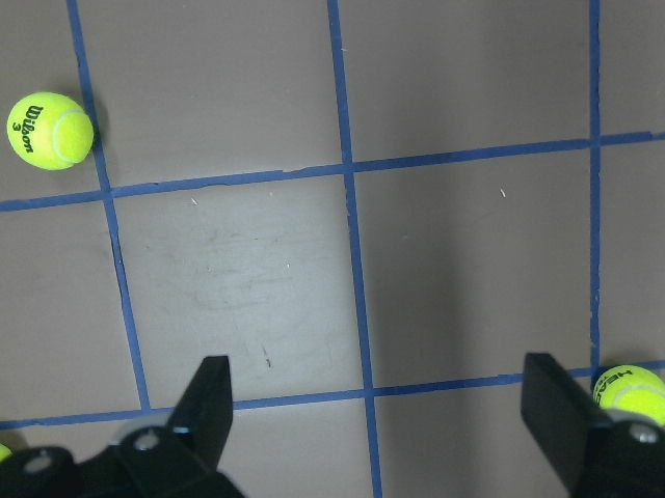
Q: Seen from the camera, which is farther off, pixel <41, 135> or pixel <138, 433>?
A: Pixel <41, 135> is the farther one.
Q: Say how far pixel <110, 145> is from pixel <122, 205>.
A: They're about 0.059 metres apart.
Q: From the camera, how far is pixel <110, 145>?
A: Somewhere near 0.468 metres.
